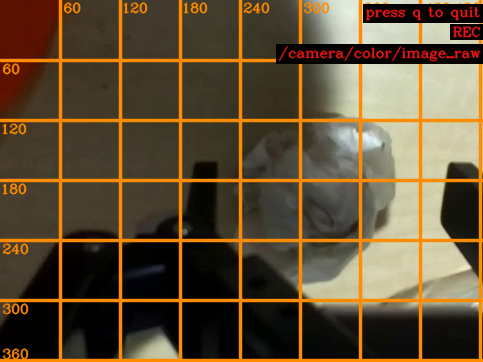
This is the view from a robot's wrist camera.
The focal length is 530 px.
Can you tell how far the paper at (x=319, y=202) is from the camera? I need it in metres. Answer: around 0.166 m
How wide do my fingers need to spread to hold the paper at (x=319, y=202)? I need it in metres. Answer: around 0.054 m
